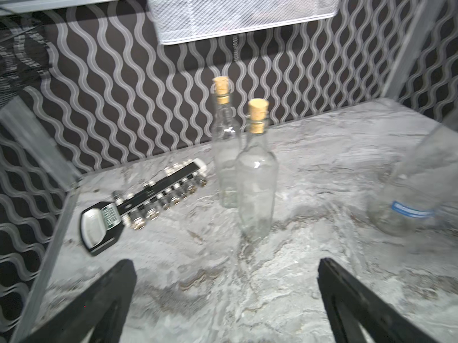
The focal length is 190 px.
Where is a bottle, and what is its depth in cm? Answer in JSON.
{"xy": [256, 161], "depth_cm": 27.2}
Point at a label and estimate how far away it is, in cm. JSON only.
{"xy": [397, 206], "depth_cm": 33.8}
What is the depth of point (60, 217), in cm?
51.4
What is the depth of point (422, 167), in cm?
29.2
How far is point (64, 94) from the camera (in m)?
0.484
